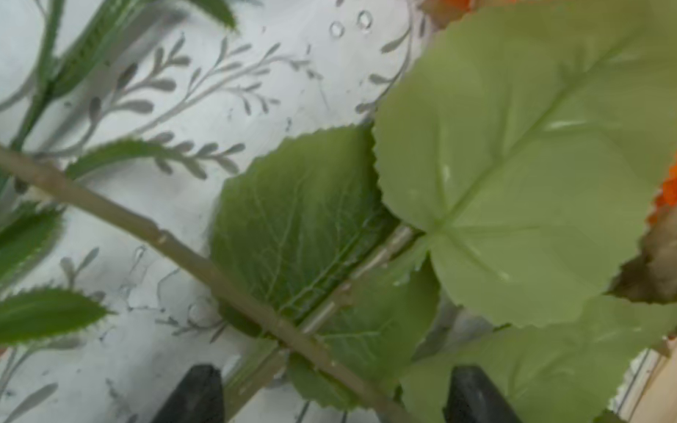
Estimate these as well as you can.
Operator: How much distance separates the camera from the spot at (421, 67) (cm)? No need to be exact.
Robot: 12
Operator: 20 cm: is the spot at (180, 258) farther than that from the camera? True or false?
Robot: false
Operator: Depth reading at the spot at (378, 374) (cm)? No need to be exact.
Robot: 14
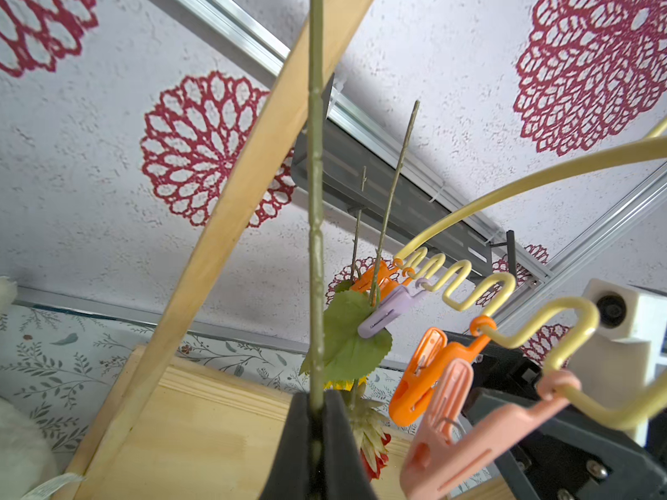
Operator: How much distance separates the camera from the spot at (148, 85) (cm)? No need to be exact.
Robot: 29
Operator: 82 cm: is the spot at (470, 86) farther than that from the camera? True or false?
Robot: false
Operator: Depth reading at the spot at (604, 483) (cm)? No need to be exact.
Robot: 13
